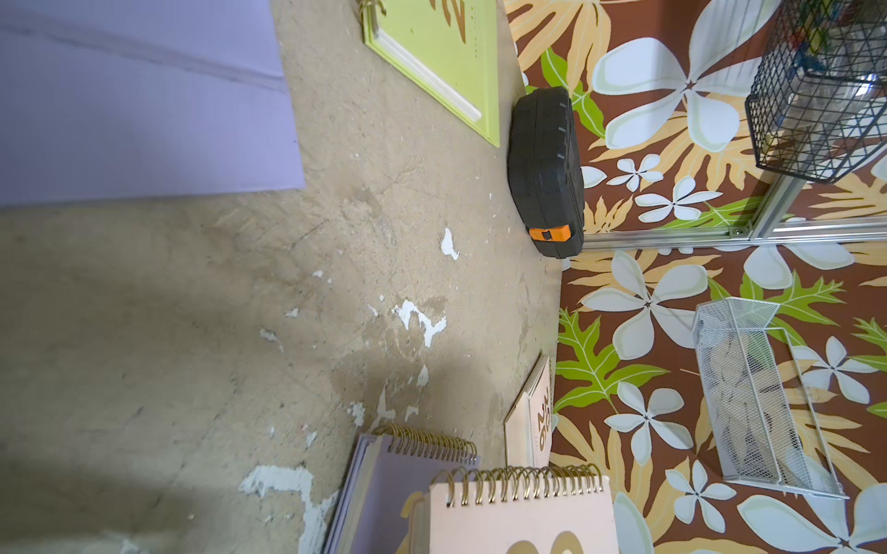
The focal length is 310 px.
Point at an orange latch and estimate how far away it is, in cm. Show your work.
Pixel: (552, 235)
Edge pixels: (531, 236), (571, 232)
Size in pixels = sqrt((571 - 531)**2 + (236 - 232)**2) = 40 px
Real size ~ 5.5 cm
Distance = focal length * real size / size in pixels = 310 * 5.5 / 40 = 42.6 cm
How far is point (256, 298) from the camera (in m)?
0.117
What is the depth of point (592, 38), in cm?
42.6
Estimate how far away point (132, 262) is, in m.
0.087
